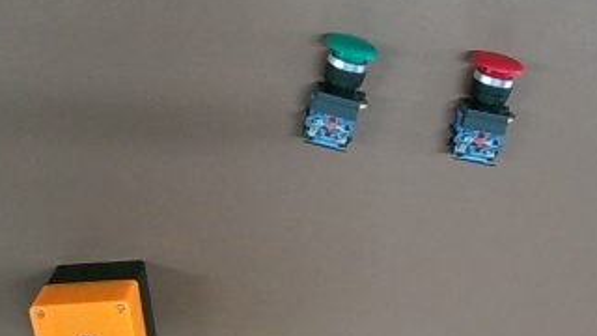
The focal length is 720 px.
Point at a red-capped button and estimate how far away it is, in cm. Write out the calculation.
Location: (500, 66)
Edges: (473, 59), (522, 72)
Size in the image = sqrt((522 - 473)**2 + (72 - 59)**2) = 51 px
True size ~ 3.6 cm
Distance = focal length * true size / size in the image = 720 * 3.6 / 51 = 50.8 cm
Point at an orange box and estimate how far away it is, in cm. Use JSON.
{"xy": [94, 327], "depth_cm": 52.9}
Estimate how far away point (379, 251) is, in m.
0.59
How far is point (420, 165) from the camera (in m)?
0.56
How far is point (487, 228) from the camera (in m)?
0.59
